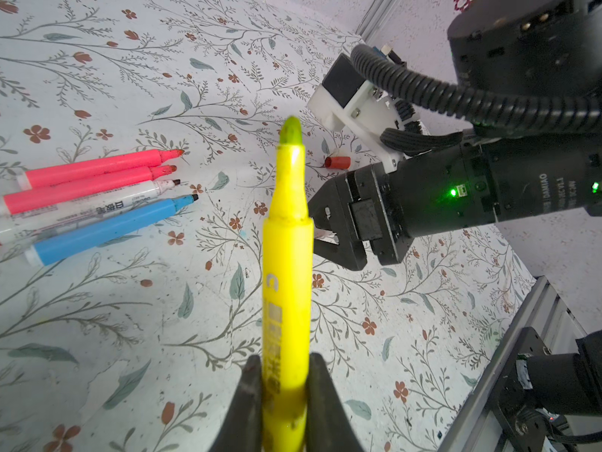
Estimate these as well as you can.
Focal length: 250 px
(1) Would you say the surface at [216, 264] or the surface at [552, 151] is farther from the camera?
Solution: surface at [216, 264]
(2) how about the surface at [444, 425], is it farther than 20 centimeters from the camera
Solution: Yes
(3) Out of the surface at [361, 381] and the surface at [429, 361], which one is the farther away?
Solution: surface at [429, 361]
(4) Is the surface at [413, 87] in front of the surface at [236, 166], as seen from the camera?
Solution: Yes
